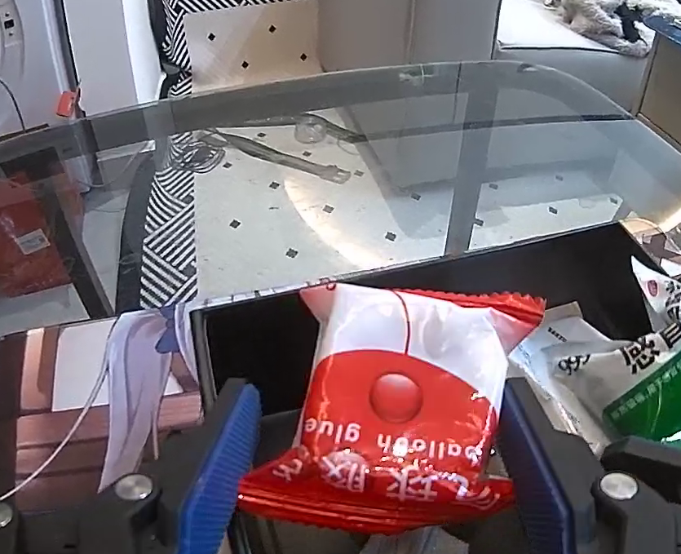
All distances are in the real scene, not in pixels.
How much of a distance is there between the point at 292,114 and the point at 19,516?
1.408ft

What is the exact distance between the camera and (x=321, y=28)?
1.416 m

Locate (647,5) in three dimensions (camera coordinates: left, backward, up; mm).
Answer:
(-730, -910, 655)

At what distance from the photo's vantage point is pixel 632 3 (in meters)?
0.919

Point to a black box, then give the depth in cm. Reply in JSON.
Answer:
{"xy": [251, 335], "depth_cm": 17.0}

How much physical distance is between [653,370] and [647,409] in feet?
0.034

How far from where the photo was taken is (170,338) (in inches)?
9.51

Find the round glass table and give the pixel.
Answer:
(348,141)

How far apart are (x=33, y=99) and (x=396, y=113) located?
83.5 cm

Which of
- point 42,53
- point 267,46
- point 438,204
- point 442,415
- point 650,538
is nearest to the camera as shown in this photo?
point 650,538

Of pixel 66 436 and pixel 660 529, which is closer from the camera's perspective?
pixel 660 529

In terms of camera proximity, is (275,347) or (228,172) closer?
(275,347)

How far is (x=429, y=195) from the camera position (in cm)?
34.8

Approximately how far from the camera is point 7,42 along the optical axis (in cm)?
76.4

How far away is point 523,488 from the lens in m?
0.092

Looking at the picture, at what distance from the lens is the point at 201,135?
0.412 meters

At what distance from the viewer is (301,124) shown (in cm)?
43.3

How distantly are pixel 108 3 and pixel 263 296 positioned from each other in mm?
969

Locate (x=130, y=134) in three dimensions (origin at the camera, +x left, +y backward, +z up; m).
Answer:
(0.188, -0.404, 0.124)
